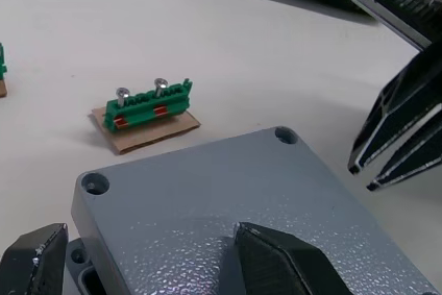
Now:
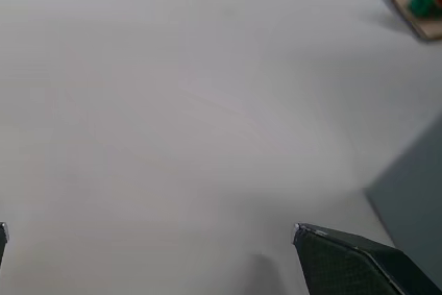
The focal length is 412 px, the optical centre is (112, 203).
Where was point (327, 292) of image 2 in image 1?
on the gripper
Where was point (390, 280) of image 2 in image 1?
on the gripper
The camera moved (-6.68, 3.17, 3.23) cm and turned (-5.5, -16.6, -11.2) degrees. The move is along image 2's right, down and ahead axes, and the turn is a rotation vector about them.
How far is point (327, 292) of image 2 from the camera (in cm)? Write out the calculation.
Match in image 1: it moves with the camera, so can't triangulate
Depth by eye: about 8.5 cm
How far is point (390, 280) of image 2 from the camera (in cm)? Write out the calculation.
Match in image 1: it moves with the camera, so can't triangulate
Depth by eye: about 6.5 cm
